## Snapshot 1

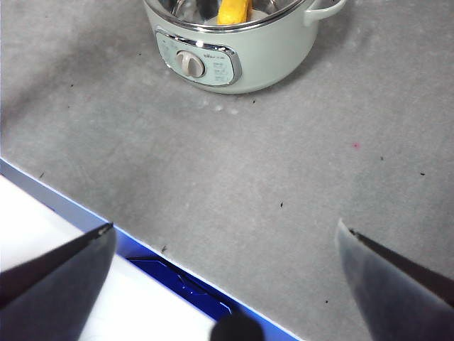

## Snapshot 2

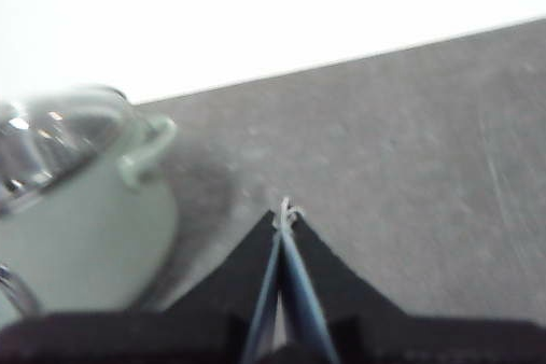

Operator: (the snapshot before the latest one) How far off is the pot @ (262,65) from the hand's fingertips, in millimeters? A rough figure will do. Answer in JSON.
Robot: {"estimate_mm": 327}
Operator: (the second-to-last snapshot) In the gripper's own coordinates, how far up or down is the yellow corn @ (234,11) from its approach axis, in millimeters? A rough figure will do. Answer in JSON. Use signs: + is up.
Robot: {"up_mm": 115}
